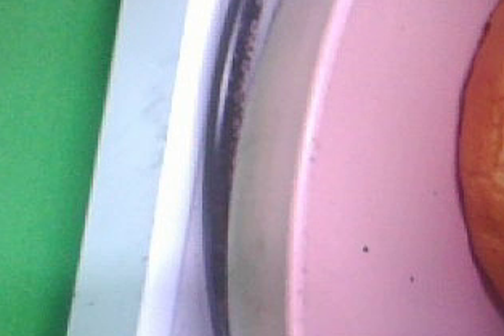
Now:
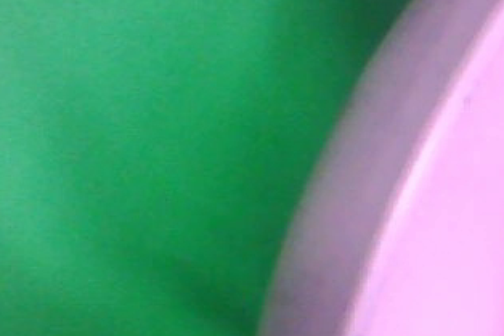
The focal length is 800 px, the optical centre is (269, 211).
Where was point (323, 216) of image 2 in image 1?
moved
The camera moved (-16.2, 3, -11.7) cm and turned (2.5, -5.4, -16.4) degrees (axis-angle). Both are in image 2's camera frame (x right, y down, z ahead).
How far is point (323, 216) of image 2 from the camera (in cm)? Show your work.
Same point in image 1: it moved, so can't triangulate
Estimated depth ≈ 9.9 cm
